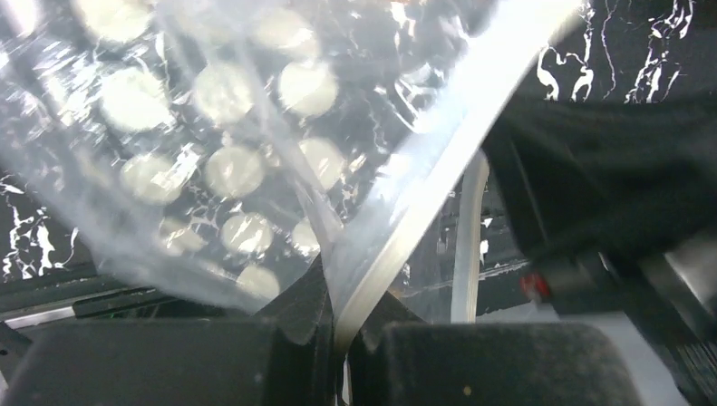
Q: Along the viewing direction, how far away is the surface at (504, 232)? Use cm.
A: Roughly 43.2 cm
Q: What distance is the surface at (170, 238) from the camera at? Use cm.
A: Roughly 34.3 cm
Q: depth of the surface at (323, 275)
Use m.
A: Roughly 0.111 m
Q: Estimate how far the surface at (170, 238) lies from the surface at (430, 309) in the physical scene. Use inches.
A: Roughly 10.9 in
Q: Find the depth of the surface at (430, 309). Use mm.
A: Roughly 434 mm
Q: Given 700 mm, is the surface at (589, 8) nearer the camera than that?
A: Yep
